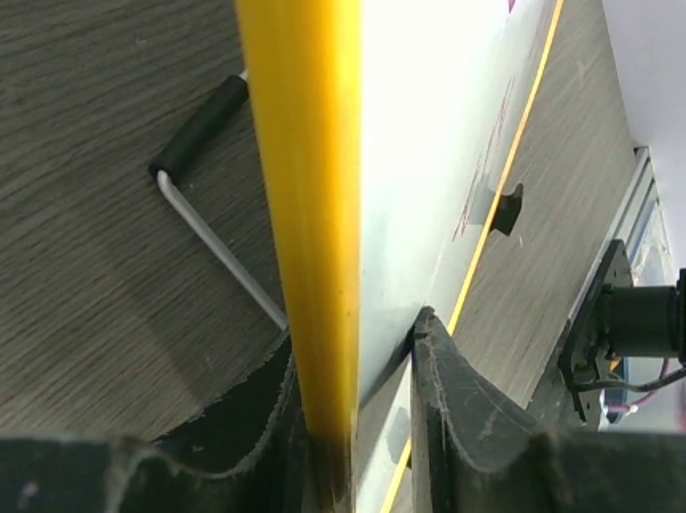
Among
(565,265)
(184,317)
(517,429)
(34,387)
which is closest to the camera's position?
(517,429)

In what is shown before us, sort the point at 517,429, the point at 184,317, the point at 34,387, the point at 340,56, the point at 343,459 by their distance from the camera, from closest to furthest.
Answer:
the point at 340,56
the point at 517,429
the point at 343,459
the point at 34,387
the point at 184,317

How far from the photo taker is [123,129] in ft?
0.658

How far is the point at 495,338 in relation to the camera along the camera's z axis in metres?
0.396

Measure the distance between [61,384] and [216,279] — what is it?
0.063 meters

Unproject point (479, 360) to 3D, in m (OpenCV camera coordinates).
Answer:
(0.083, 0.063, 0.376)

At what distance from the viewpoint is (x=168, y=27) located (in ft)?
0.707

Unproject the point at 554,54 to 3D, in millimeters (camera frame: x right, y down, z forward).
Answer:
(174, -166, 504)

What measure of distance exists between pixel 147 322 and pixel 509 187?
0.955 feet

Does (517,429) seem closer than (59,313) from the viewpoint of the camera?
Yes

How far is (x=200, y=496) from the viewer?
0.041 metres

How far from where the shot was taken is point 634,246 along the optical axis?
2.063ft

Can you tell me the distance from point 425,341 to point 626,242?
0.560m

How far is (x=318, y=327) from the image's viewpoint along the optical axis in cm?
7.8

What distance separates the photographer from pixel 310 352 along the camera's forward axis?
8.3 cm

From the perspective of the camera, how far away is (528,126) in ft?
1.495

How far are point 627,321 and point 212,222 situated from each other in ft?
1.341

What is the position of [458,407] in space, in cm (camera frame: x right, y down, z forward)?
(1.6, 2.1, 8.7)

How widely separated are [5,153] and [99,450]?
0.163 m

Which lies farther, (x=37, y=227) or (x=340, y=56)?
(x=37, y=227)

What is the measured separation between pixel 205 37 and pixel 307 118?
192 mm

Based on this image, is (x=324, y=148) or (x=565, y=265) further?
(x=565, y=265)

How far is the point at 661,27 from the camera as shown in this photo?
60.1cm
